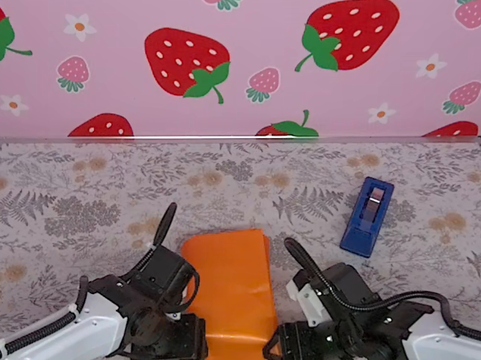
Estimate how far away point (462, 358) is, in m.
0.566
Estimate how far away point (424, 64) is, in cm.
113.2
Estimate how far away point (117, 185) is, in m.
1.159
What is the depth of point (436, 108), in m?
1.216
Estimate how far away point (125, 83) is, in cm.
116.1
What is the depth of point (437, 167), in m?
1.197
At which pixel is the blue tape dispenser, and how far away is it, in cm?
(360, 234), 99.7 cm
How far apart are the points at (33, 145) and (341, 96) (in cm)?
70.9
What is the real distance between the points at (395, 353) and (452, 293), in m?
0.417
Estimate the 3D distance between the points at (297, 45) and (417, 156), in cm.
38.5
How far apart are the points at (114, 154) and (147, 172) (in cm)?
9.6
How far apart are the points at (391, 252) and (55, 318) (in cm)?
71.6
